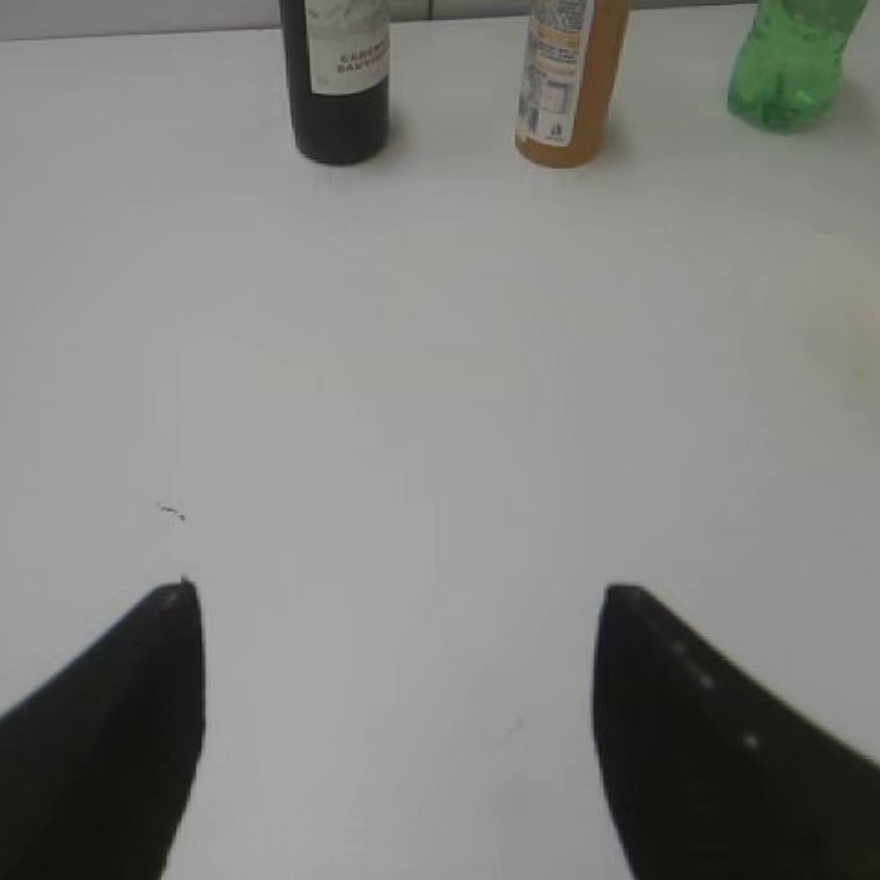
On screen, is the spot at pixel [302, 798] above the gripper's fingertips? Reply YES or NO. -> NO
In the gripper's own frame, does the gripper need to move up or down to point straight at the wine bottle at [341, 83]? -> Up
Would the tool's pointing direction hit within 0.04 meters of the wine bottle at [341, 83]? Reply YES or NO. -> NO
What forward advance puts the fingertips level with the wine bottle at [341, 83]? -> Roughly 0.437 meters
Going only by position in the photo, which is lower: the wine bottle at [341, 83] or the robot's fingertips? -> The robot's fingertips
